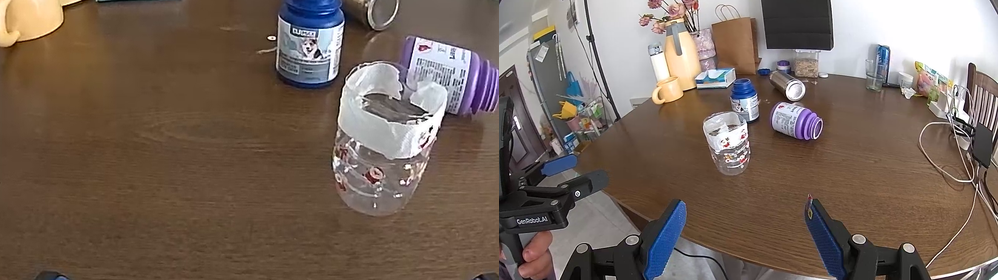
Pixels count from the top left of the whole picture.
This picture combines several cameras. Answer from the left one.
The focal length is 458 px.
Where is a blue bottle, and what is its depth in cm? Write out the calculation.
Location: (308, 35)
Edge pixels: (277, 31), (342, 35)
Size in pixels = sqrt((342 - 277)^2 + (35 - 31)^2) = 65 px
Physical size ≈ 6.1 cm
Depth = focal length * physical size / size in pixels = 458 * 6.1 / 65 = 43.0 cm
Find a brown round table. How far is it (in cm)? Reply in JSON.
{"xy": [123, 191], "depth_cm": 32.8}
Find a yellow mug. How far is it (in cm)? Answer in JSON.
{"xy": [23, 6], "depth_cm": 49.6}
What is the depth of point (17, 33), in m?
0.508
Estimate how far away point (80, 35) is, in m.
0.536
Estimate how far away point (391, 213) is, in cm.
31.6
